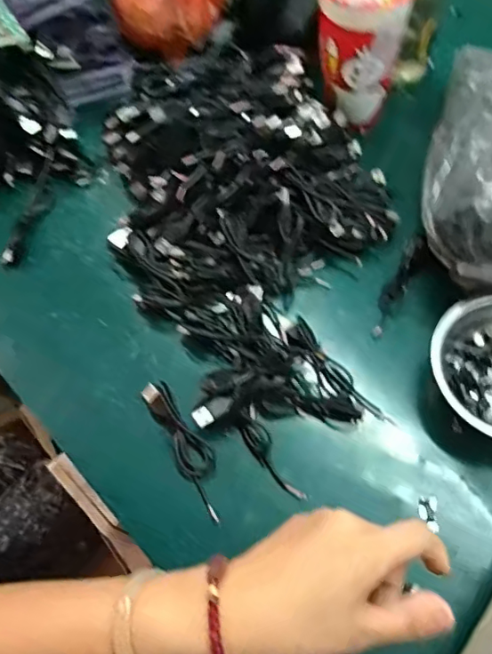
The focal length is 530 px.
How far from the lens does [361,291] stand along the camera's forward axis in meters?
0.496

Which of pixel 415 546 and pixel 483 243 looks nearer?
pixel 415 546

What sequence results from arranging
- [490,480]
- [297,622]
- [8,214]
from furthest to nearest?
[8,214] → [490,480] → [297,622]

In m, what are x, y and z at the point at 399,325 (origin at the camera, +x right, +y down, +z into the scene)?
(0.140, 0.002, 0.476)

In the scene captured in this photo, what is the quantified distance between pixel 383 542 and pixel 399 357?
8.98 inches

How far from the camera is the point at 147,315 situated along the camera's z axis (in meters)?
0.478

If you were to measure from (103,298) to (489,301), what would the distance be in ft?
1.091

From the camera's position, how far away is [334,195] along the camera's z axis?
506 millimetres

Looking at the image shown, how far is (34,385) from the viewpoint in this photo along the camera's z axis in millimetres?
460

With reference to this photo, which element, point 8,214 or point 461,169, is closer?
point 461,169

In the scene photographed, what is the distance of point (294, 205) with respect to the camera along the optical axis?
19.49 inches

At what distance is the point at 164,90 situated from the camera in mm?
538

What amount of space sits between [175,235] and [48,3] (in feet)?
0.860

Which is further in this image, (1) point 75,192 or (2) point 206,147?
(1) point 75,192

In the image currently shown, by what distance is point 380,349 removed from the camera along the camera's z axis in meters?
0.467

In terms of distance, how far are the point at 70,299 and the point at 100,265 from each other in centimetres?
4.2

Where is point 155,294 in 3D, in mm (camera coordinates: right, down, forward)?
(-78, -23, 484)

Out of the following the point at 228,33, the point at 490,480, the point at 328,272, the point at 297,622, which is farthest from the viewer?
the point at 228,33

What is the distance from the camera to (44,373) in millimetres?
465

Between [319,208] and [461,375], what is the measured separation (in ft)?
0.630

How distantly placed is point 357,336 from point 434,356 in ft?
0.266

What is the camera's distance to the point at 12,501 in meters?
0.962

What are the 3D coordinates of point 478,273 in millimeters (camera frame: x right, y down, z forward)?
(188, -40, 425)
